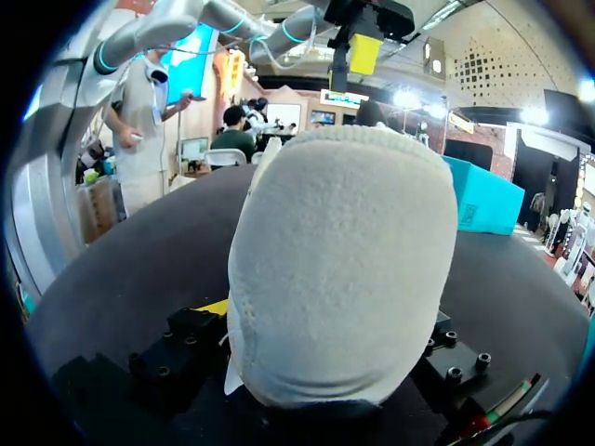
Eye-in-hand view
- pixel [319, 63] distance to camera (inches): 179.3
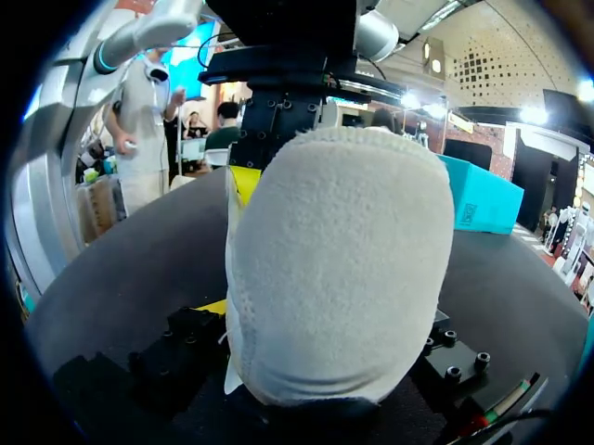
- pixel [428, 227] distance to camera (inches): 1.7
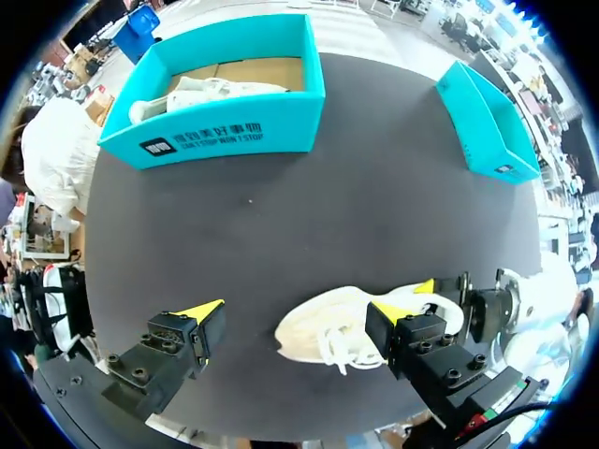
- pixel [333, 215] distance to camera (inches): 12.5
